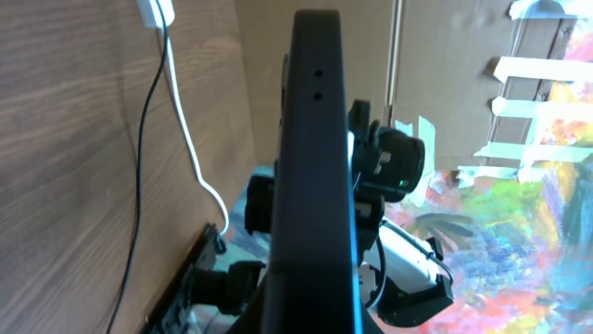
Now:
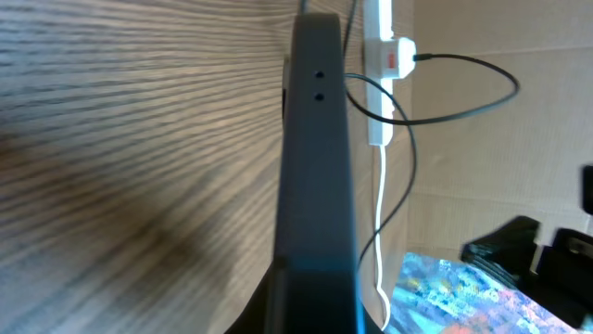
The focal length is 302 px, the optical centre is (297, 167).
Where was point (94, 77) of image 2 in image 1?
out of view
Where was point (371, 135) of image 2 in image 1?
[143, 15]
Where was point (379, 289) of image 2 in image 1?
[202, 182]
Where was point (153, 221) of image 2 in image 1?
out of view
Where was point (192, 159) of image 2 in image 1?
out of view
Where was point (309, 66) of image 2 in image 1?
moved
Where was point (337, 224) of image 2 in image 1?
on the gripper
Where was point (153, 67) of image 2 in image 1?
out of view
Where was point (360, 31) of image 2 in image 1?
out of view
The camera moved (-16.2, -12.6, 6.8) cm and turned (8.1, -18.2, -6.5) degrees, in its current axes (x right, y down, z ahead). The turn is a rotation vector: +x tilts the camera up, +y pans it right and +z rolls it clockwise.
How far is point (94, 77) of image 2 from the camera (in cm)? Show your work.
Match in image 1: out of view, so can't triangulate
Estimated depth ≈ 11.4 cm
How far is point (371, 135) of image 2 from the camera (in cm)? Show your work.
Match in image 1: (143, 15)
Lens distortion: small
With the camera's turn undone = (143, 15) rotated by (-8.1, 18.2, 6.5) degrees = (268, 67)
Disparity in x = 268 - 371 = -103 px
Pixels from centre = 268 - 297 = -29 px
Depth = (focal length × move right - pixels from centre × move ahead) / disparity = (302 × (-16.2) - (-29) × 6.8) / (-103) = (-4892.4 - (-197.2)) / (-103) = -4695.2 / (-103) = 45.6 cm
